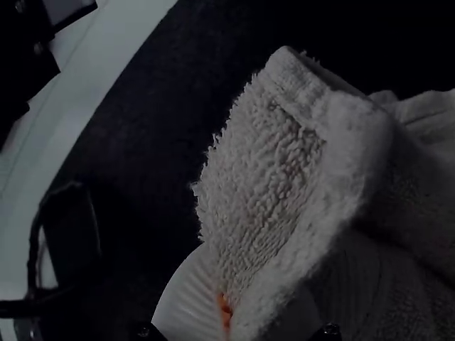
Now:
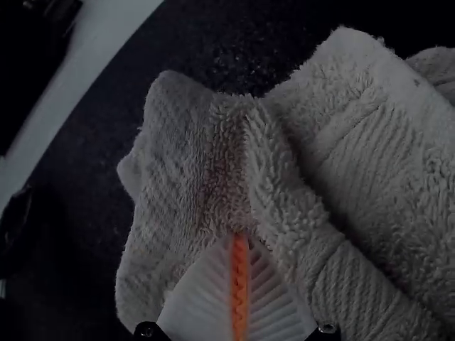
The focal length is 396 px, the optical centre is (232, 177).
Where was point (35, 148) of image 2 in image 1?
[48, 143]
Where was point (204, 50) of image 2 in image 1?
[241, 59]
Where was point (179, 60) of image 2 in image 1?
[217, 65]
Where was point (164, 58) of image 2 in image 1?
[199, 62]
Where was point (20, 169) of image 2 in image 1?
[33, 164]
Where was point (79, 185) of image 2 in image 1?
[137, 173]
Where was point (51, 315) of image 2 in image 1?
[134, 288]
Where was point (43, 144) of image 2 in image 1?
[59, 138]
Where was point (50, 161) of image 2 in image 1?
[85, 154]
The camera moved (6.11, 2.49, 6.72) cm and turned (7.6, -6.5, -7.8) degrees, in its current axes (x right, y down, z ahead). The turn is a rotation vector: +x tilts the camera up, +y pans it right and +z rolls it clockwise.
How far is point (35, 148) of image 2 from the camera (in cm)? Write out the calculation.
Match in image 1: (48, 143)
Lens distortion: too large to triangulate
Depth by eye ≈ 43.9 cm
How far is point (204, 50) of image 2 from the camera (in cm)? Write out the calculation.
Match in image 1: (241, 59)
Lens distortion: too large to triangulate
Depth by eye ≈ 20.5 cm
